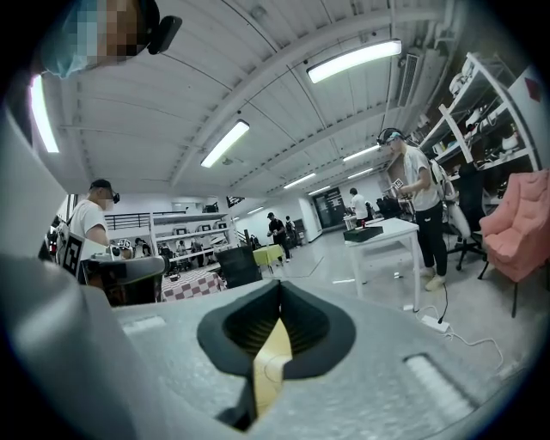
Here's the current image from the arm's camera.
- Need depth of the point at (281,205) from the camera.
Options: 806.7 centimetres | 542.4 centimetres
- 542.4 centimetres
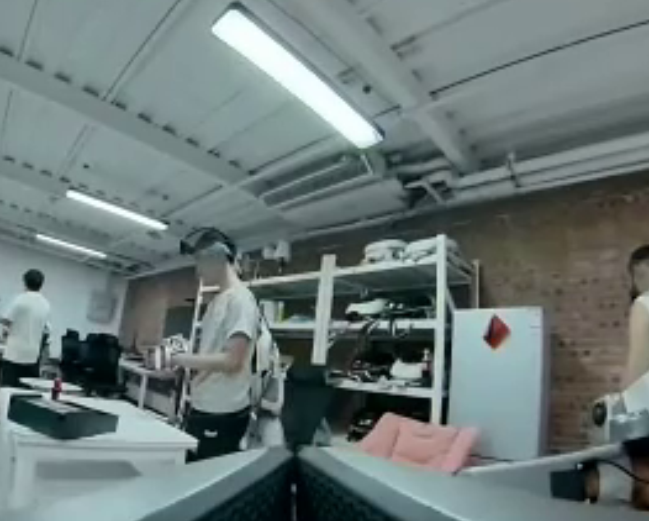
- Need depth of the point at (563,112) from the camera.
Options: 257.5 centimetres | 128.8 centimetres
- 257.5 centimetres
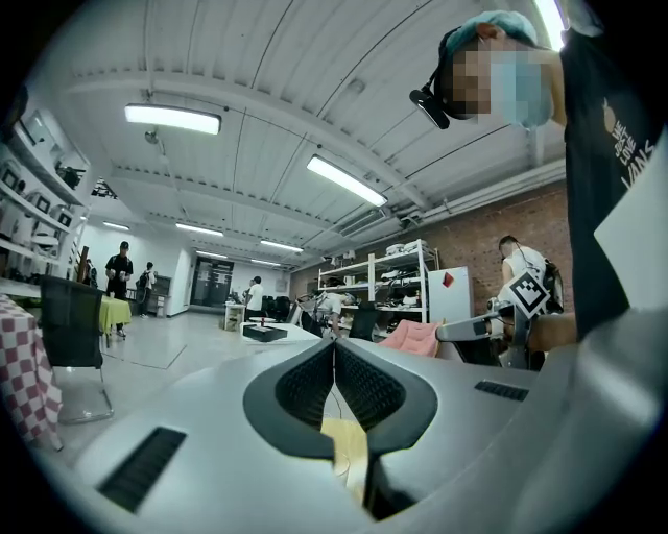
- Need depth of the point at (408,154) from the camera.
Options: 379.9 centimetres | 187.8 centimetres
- 187.8 centimetres
